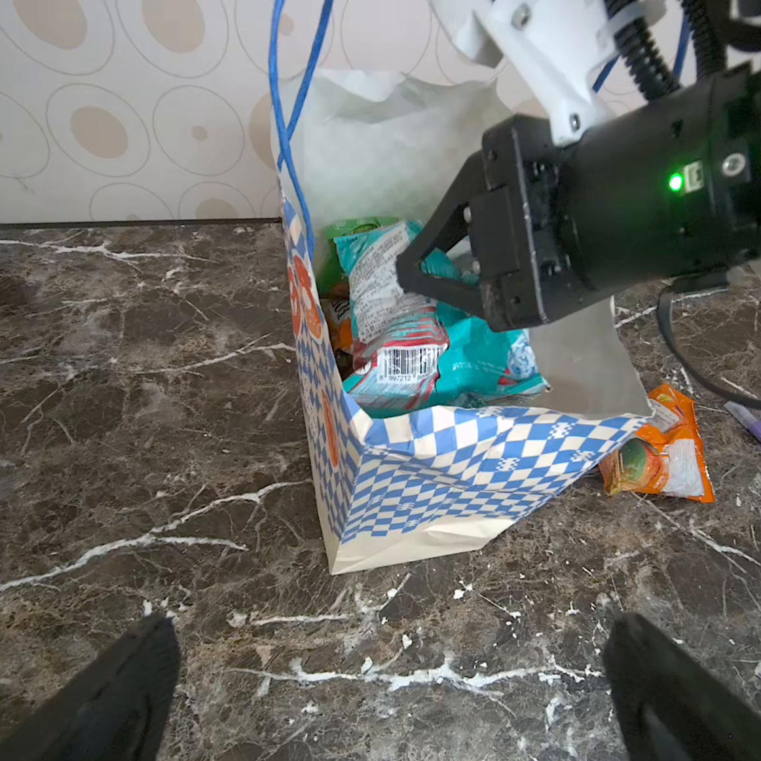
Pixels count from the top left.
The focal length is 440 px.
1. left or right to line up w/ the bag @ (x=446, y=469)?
Right
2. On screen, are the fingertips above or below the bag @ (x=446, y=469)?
Below
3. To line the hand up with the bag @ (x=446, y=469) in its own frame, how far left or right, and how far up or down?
0.029 meters right; 0.048 meters down
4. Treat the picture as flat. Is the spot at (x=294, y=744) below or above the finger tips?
Below
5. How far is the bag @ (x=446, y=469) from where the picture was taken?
0.227 meters
